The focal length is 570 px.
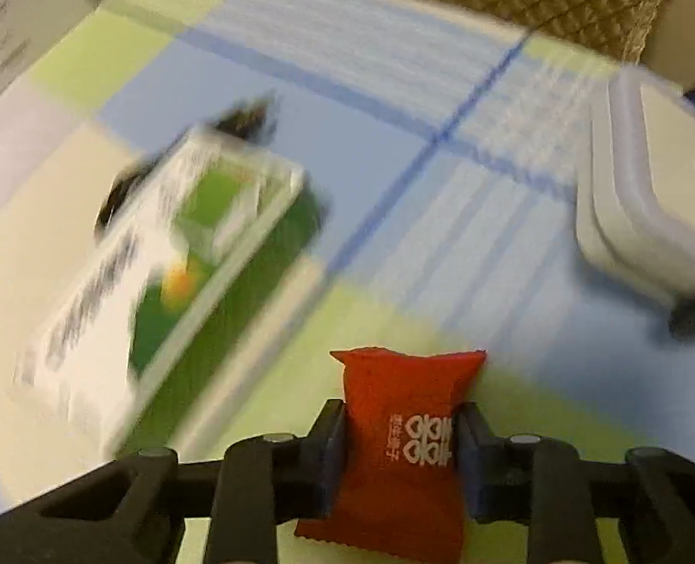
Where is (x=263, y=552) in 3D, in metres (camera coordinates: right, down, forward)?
(-0.012, 0.035, 0.068)

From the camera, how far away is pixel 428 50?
25.3 centimetres

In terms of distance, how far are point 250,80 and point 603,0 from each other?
51.0cm

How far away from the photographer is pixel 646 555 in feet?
0.230

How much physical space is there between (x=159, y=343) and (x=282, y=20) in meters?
0.200

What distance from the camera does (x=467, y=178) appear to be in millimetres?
212

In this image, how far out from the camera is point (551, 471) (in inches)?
3.39

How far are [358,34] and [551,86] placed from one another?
99 millimetres

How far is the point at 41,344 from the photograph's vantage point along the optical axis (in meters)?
0.168

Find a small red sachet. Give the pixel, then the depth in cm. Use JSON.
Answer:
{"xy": [393, 461], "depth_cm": 14.0}

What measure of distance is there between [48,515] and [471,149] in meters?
0.195

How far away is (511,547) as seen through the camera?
14.4cm

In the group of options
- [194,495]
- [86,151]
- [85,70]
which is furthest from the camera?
[85,70]

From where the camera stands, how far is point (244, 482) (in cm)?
8.7

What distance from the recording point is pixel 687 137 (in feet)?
0.455

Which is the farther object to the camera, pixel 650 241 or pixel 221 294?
pixel 221 294

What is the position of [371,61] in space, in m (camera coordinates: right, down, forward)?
(0.010, -0.104, 0.254)

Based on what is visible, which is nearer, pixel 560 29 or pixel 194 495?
pixel 194 495
